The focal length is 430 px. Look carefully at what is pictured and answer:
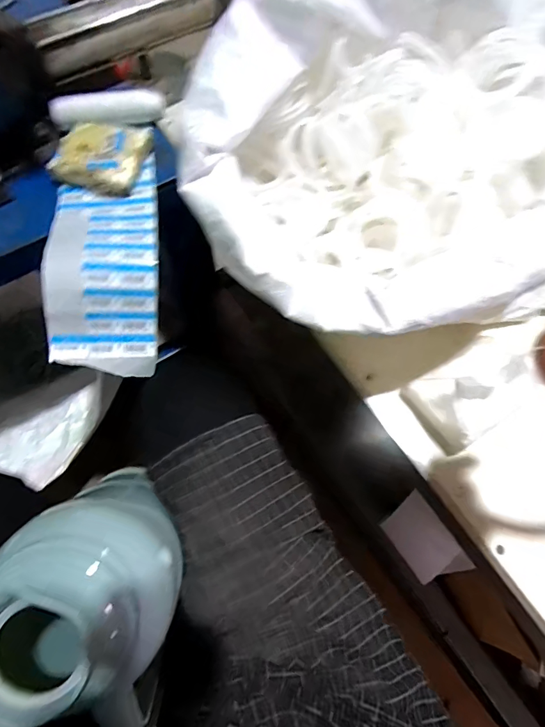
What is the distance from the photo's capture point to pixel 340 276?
0.370 metres

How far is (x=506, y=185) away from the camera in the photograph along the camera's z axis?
1.259 ft

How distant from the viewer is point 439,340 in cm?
52.0

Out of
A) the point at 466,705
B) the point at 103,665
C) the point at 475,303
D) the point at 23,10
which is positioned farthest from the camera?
the point at 466,705

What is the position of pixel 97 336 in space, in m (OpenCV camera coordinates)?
(-0.192, -0.030, 0.470)

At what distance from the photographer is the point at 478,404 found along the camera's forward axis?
45.7 cm

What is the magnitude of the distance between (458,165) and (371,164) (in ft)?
0.256

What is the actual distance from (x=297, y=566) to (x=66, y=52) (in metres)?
0.653

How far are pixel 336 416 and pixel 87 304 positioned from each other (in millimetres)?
685

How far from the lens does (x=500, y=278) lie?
347 mm

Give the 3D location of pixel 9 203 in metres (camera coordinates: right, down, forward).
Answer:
(-0.318, -0.194, 0.520)

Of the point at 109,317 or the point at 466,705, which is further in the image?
the point at 466,705

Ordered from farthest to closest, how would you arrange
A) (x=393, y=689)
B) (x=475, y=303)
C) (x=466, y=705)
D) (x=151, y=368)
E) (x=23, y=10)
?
1. (x=466, y=705)
2. (x=23, y=10)
3. (x=151, y=368)
4. (x=393, y=689)
5. (x=475, y=303)

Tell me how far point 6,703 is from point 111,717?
94 millimetres

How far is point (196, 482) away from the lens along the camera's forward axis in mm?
430

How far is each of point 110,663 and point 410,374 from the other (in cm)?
40.7

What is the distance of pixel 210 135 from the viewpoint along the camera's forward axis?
35.3cm

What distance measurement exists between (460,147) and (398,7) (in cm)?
13.0

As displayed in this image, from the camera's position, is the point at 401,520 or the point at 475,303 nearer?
the point at 475,303

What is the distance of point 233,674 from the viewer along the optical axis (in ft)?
1.242

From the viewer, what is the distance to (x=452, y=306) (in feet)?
1.154

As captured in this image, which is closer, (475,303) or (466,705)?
(475,303)

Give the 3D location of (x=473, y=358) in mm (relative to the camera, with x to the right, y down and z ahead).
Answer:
(223, -6, 478)
